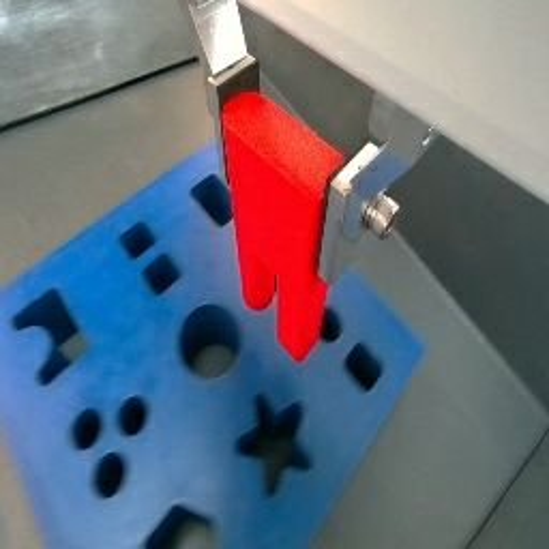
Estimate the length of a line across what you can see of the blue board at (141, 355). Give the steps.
True size ≈ 23.4 cm
Edge pixels: (39, 265), (323, 517)
Size in pixels = √((323 − 39)² + (517 − 265)²) = 380 px
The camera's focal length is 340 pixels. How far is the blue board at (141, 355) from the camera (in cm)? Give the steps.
Depth = focal length × true size ÷ size in pixels = 340 × 23.4 ÷ 380 = 20.9 cm
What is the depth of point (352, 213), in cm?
10.7
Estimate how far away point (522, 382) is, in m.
0.284
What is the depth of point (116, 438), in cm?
19.7
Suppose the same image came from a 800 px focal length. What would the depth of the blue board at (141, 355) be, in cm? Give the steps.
Depth = focal length × true size ÷ size in pixels = 800 × 23.4 ÷ 380 = 49.3 cm
